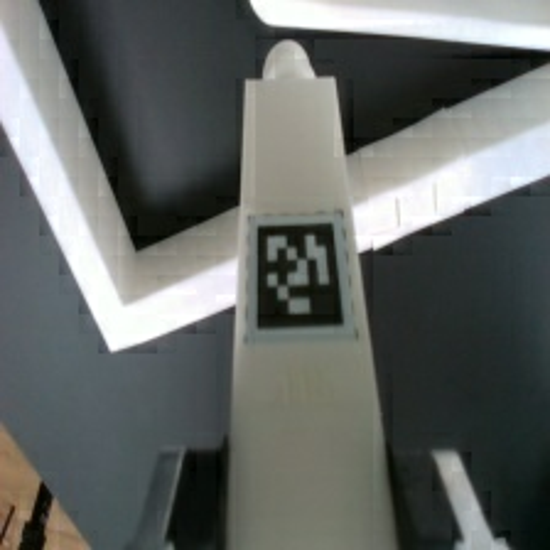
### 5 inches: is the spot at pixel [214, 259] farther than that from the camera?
Yes.

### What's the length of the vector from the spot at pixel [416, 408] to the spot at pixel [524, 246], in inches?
Approximately 4.5 inches.

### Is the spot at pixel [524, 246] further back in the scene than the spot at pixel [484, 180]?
Yes.

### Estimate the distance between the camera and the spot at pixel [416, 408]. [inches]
Approximately 13.3 inches.

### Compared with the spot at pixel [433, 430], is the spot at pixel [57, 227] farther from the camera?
No.

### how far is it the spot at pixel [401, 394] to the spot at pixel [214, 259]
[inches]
Approximately 7.1 inches.

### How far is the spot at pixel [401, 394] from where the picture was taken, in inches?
Approximately 12.9 inches.

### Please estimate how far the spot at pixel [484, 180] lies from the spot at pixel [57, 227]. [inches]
Approximately 9.4 inches.

